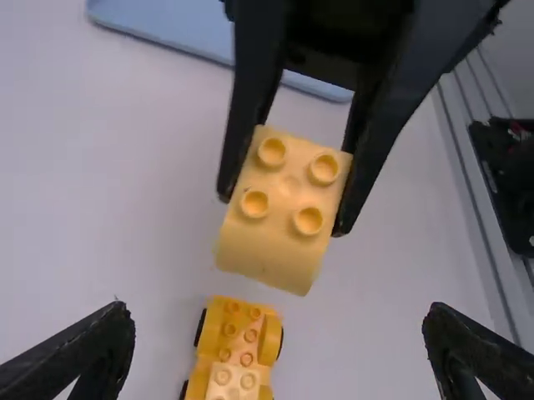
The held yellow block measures 3.0 cm across.
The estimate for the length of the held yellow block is 4.6 cm.
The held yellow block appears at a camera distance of 9.4 cm.
